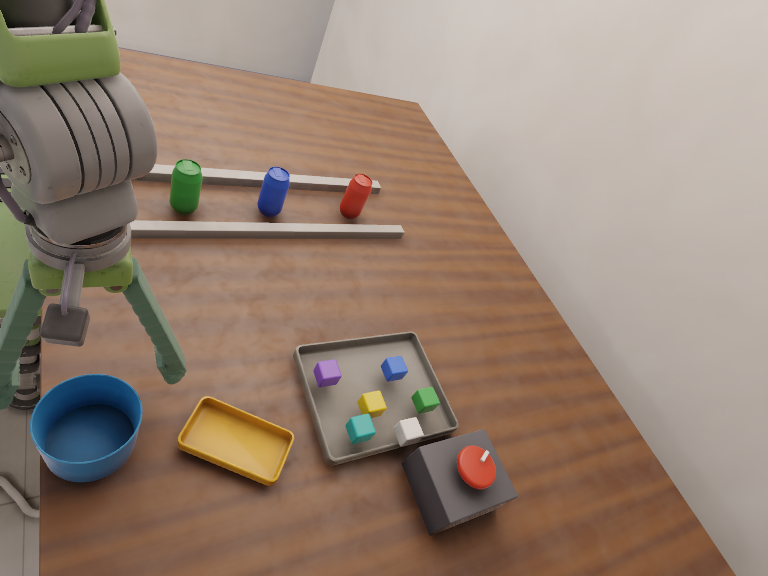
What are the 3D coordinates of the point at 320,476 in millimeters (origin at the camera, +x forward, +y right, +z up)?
(624, -83, -247)

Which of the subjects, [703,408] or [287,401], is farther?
[703,408]

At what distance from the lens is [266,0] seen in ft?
7.898

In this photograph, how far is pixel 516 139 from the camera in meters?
1.371

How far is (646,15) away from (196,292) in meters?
1.094

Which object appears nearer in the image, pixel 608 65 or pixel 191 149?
pixel 191 149

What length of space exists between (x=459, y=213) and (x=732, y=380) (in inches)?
25.85

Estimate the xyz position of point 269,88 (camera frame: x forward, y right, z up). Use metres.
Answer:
(1.180, -0.283, 0.494)

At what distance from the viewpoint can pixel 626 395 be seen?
1.126 meters

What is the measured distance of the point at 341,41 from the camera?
224.7cm

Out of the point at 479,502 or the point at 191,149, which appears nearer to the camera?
the point at 479,502

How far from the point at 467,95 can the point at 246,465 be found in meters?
1.336

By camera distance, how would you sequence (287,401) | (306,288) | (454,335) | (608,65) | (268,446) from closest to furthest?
(268,446) → (287,401) → (306,288) → (454,335) → (608,65)

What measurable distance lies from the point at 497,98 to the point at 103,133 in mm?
1329

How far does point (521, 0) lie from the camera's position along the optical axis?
1329 millimetres

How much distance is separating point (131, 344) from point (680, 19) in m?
1.189

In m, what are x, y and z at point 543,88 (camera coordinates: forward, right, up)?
(1.282, 0.429, 0.536)

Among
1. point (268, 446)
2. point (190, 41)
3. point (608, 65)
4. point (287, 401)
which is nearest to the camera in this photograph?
point (268, 446)

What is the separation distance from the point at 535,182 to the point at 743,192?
505mm

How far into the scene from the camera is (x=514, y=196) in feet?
4.557

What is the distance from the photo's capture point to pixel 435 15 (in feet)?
5.414

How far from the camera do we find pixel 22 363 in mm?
1091

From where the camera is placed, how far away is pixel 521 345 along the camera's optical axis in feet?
3.087
